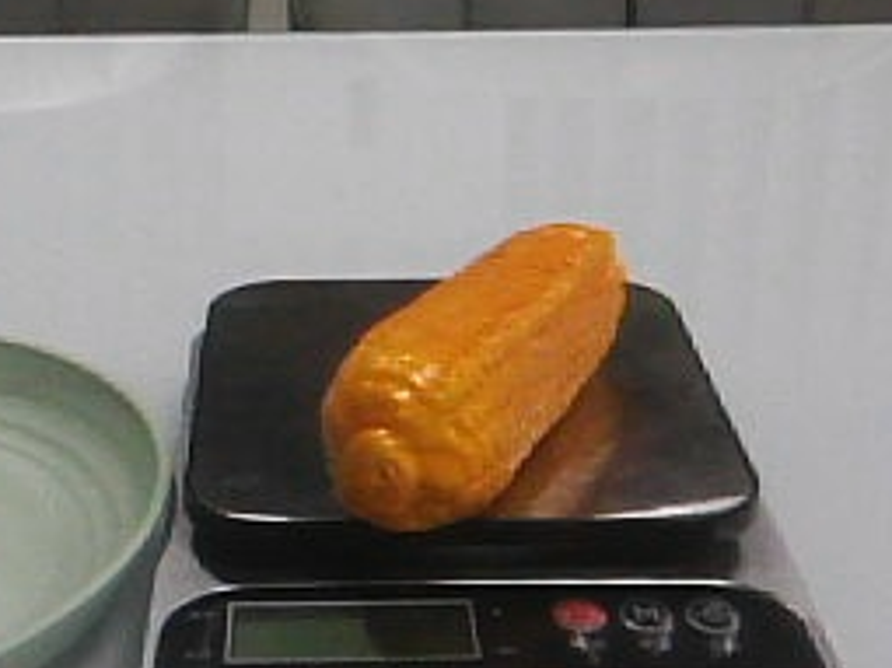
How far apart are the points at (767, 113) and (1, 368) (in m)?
0.457
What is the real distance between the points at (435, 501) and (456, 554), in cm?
3.8
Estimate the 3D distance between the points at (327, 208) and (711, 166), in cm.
17.4
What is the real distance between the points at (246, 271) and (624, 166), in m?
0.196
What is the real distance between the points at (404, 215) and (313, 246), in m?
0.052
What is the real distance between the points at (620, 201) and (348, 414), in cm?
36.3
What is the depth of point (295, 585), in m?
0.396
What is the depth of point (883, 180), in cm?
73.3
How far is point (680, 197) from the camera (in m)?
0.722
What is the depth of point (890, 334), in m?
0.583
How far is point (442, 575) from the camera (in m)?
0.397
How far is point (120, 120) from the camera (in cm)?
83.2
